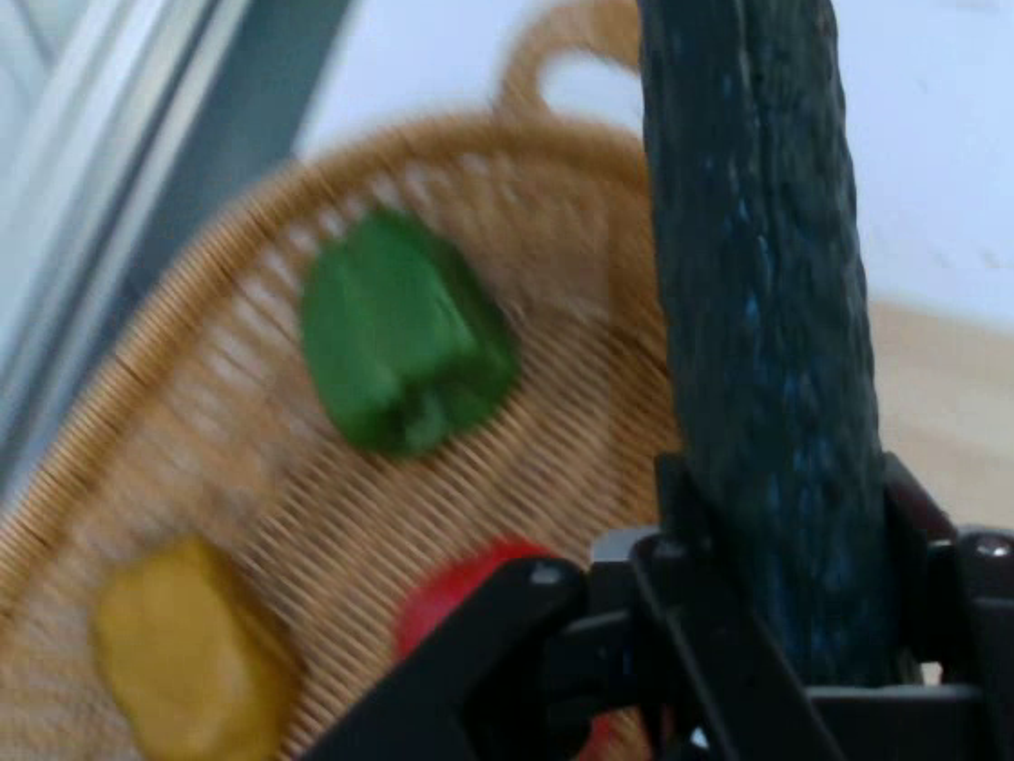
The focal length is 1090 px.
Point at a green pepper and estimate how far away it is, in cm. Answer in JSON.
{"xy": [402, 332], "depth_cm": 38.3}
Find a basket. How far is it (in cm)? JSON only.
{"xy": [181, 435], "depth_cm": 43.0}
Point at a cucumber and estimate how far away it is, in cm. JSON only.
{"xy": [759, 310], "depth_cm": 14.4}
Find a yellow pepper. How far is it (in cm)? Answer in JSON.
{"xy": [189, 653], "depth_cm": 37.9}
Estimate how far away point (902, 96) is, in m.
0.460
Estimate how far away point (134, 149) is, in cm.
62.7
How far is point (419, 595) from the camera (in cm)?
35.2
